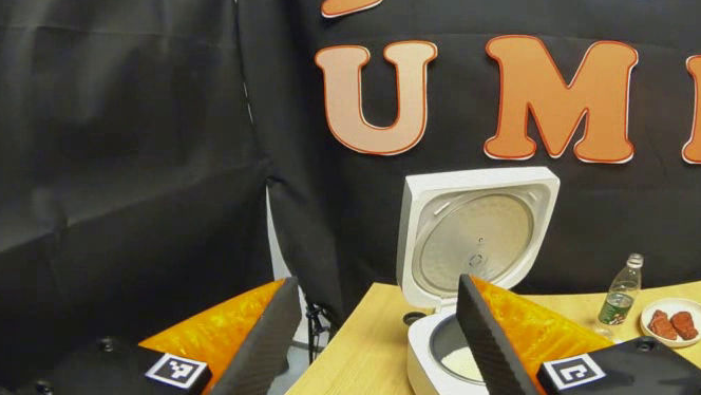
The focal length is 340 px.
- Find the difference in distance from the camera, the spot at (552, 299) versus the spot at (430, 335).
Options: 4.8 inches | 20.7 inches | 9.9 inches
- 9.9 inches
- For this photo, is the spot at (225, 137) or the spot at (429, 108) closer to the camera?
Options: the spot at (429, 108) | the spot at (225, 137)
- the spot at (429, 108)
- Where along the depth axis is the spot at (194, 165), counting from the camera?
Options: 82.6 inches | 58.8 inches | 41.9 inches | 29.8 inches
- 29.8 inches
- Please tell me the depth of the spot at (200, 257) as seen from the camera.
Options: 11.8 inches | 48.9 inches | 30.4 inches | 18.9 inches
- 30.4 inches
